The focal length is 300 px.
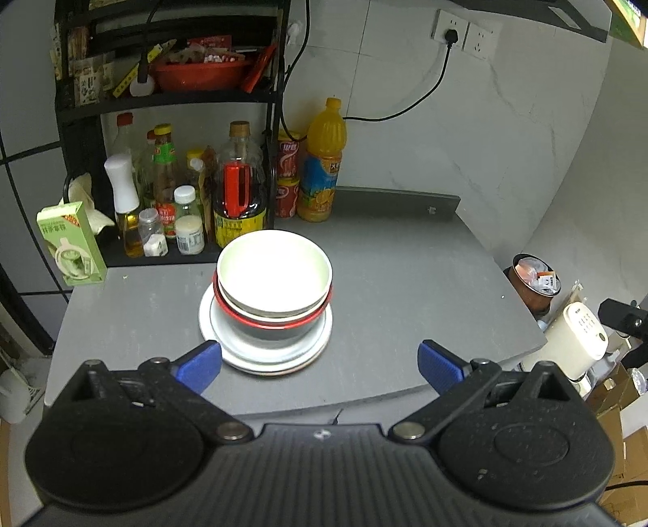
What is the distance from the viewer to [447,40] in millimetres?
473

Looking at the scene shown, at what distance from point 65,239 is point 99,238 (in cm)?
15.7

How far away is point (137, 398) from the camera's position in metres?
0.076

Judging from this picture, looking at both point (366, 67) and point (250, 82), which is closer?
point (250, 82)

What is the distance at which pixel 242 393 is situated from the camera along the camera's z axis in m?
0.373

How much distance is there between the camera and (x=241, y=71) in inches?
14.63

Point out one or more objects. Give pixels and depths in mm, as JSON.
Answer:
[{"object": "red basin", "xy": [201, 73], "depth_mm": 341}]

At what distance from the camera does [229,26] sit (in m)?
0.390

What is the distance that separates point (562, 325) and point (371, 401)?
611 mm

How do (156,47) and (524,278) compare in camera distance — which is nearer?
(156,47)

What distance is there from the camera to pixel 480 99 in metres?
0.607

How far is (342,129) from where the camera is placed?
1.790 feet

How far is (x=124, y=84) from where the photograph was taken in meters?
0.363

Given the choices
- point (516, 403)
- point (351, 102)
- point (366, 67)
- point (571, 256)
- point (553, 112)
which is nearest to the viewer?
point (516, 403)

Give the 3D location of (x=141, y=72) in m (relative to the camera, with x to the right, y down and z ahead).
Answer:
(-0.263, -0.285, 0.307)

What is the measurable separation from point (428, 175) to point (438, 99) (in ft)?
0.718

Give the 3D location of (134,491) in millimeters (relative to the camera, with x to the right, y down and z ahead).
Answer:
(-34, 40, 35)

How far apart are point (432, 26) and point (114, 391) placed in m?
0.745
